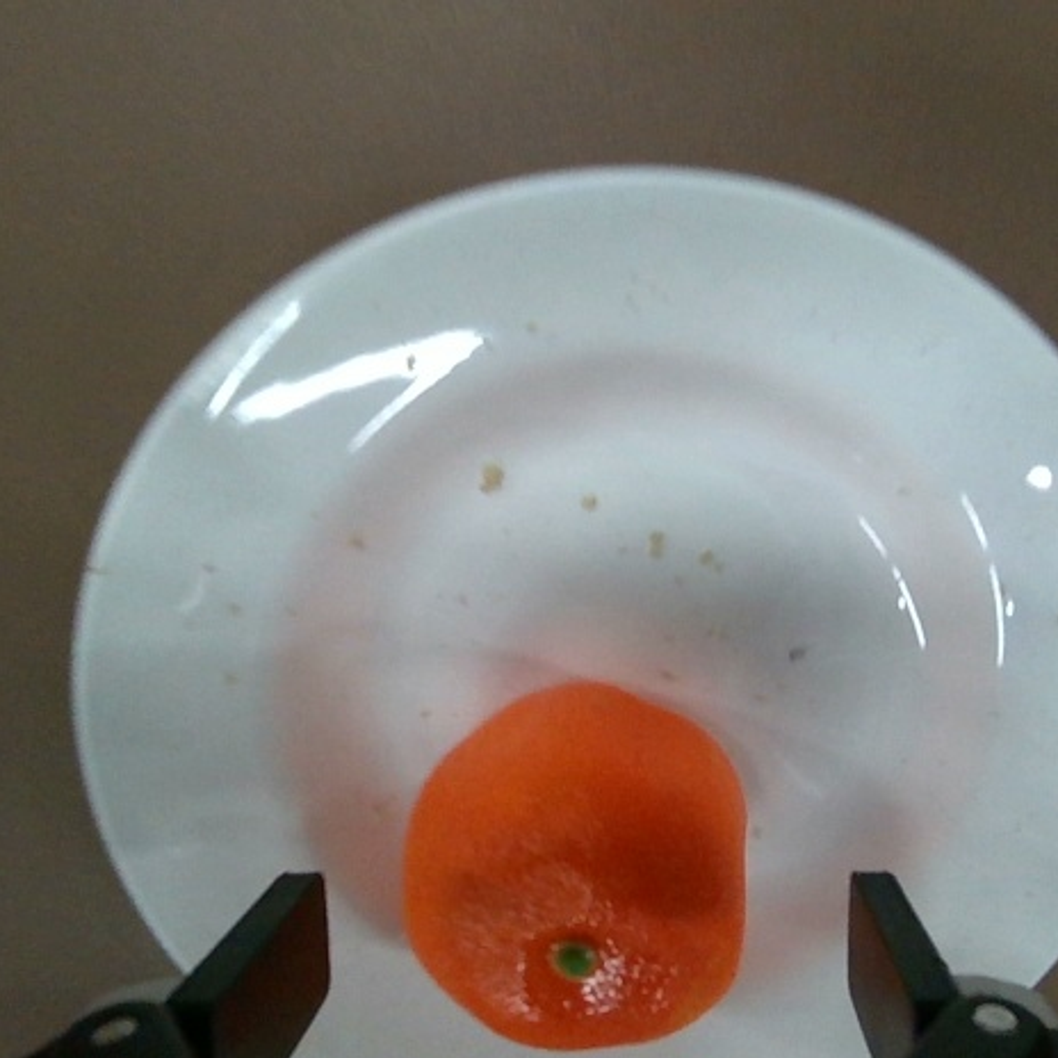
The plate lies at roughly 17.6 cm from the camera.
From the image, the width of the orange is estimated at 6.4 cm.
